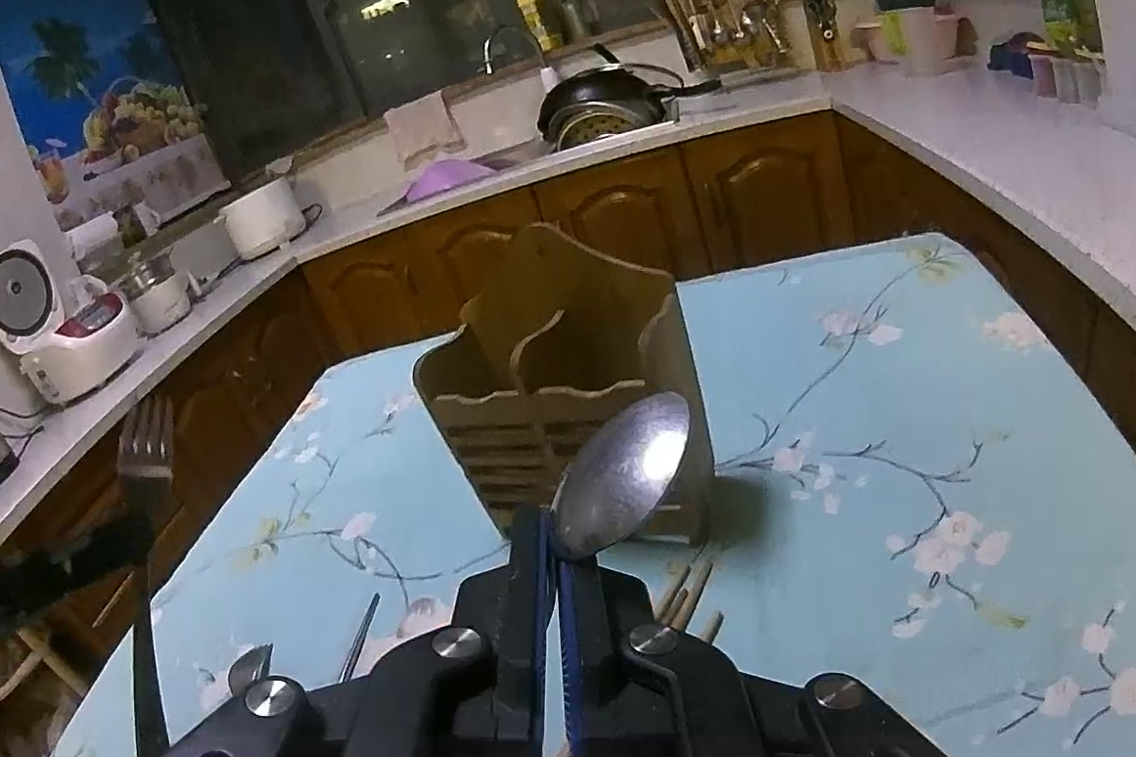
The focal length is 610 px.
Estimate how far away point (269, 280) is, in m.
1.46
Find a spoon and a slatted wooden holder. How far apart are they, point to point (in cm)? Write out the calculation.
Spoon: pixel (619, 473), depth: about 10.9 cm
Slatted wooden holder: pixel (570, 333), depth: about 35.2 cm
Gap in the image plane: about 3.9 cm
Depth gap = 35.2 - 10.9 = 24.3 cm
Straight-line distance = sqrt(gap in the image plane^2 + depth gap^2) = sqrt(3.9^2 + 24.3^2) = 24.6 cm
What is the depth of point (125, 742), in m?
0.30
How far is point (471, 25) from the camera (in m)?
1.79
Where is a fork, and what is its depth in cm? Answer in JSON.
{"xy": [136, 482], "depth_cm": 18.9}
